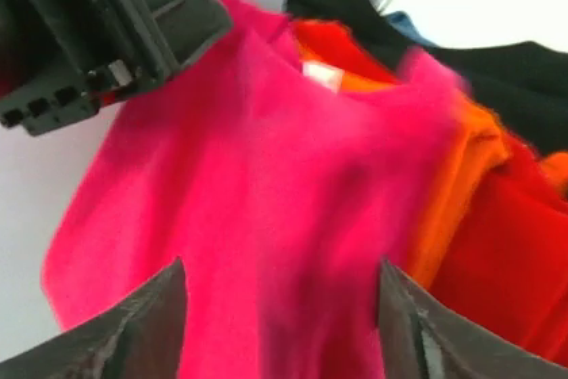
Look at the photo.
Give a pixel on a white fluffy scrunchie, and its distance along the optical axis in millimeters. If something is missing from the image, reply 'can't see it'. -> can't see it
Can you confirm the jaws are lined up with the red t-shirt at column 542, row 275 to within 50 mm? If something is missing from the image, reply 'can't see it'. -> No
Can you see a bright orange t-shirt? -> Yes
